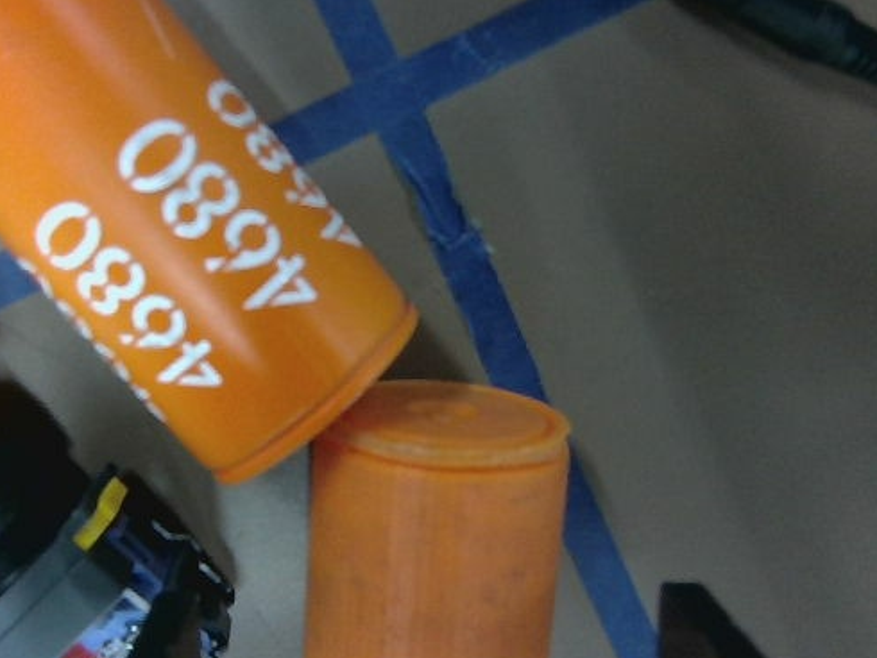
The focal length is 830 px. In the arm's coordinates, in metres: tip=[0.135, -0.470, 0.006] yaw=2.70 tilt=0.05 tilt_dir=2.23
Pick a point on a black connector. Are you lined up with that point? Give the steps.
Black connector: at (809, 25)
Going straight down, the gripper lands at: (423, 613)
Error right in the image ≈ 0.076 m
Error up in the image ≈ 0.110 m
Image right, in the arm's axes = (cos(yaw), sin(yaw)) = (cos(2.70), sin(2.70)) = (-0.904, 0.427)
Image up, in the arm's axes = (-sin(yaw), cos(yaw)) = (-0.427, -0.904)
Move = error right × image right + error up × image up = 0.076 × (-0.904, 0.427) + 0.110 × (-0.427, -0.904) = (-0.116, -0.067) m
New position = tip + move = (0.135, -0.470) + (-0.116, -0.067) = (0.019, -0.537) m
Length of the move = √((-0.116)² + (-0.067)²) = 0.134 m
Lined up (within 0.02 m)? 0.134 ≥ 0.02, so no
